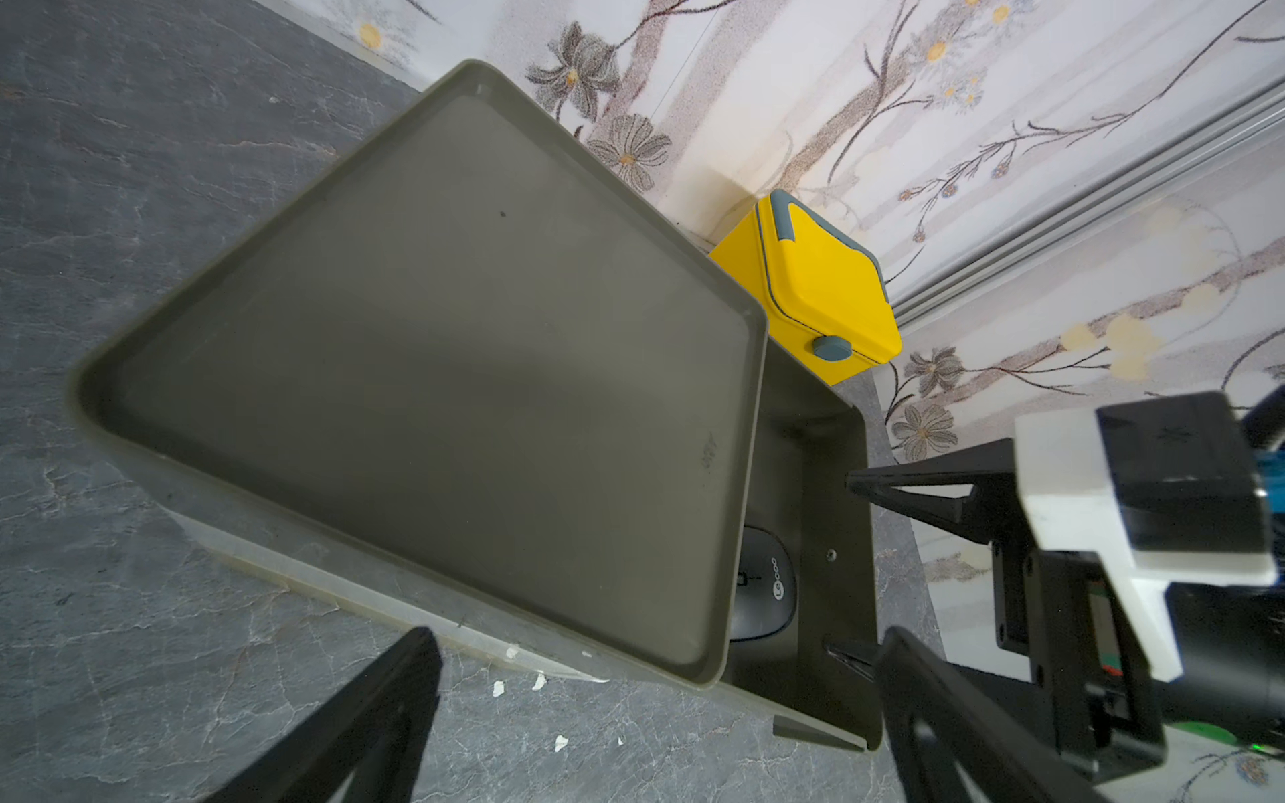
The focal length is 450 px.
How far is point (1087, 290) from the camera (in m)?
0.673
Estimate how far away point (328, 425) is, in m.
0.130
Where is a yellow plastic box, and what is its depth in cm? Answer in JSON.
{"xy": [810, 274], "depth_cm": 48.1}
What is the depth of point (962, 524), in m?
0.229
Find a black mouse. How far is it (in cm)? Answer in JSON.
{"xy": [765, 573], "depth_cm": 24.8}
